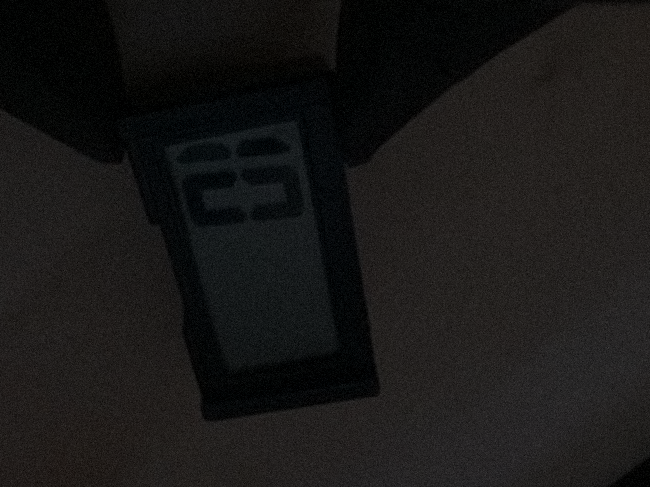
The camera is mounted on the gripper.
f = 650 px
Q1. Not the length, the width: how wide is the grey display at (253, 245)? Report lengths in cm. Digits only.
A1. 3.0

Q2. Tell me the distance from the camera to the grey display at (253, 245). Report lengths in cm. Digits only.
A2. 10.5

